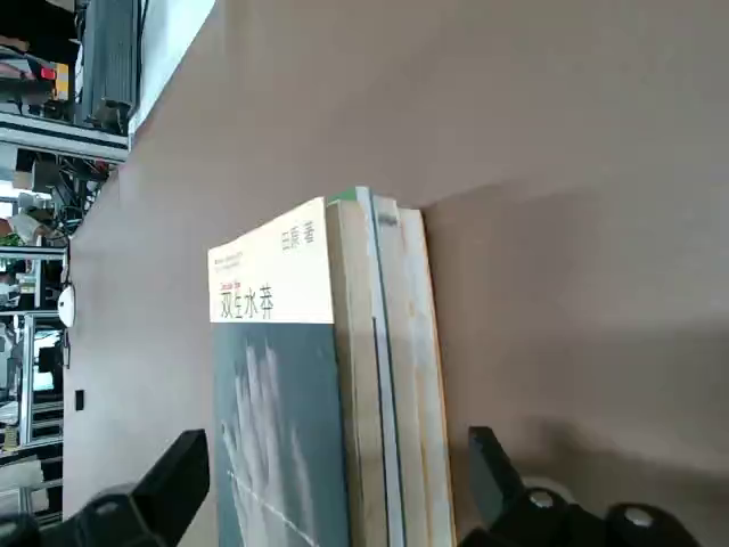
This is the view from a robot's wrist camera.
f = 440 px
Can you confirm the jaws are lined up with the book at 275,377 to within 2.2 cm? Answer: nope
